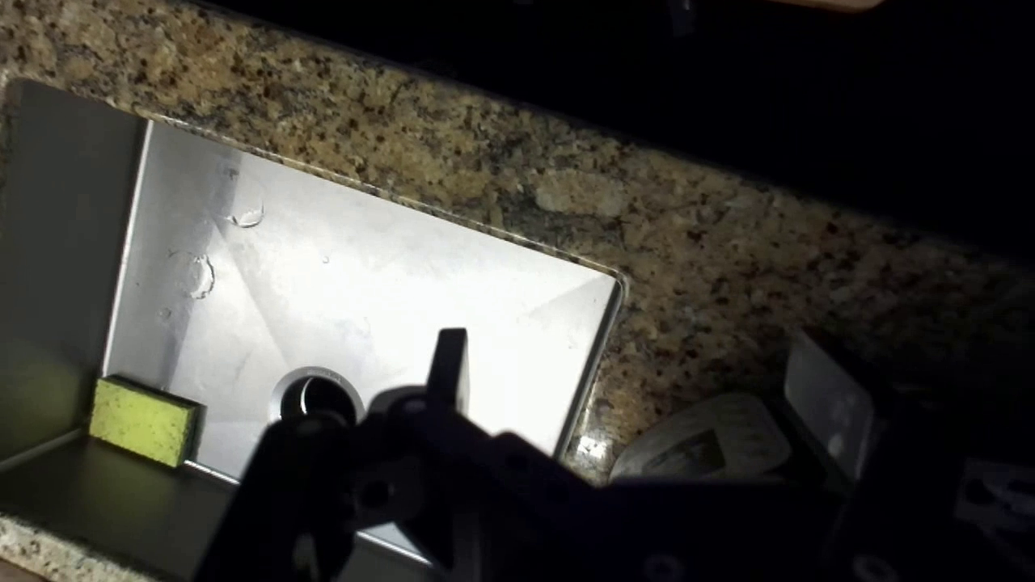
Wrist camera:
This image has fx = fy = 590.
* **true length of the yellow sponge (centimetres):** 12.6
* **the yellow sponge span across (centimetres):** 7.9
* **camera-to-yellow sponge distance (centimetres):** 67.2
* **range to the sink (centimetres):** 60.7
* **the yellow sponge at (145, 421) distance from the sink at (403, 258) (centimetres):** 36.1
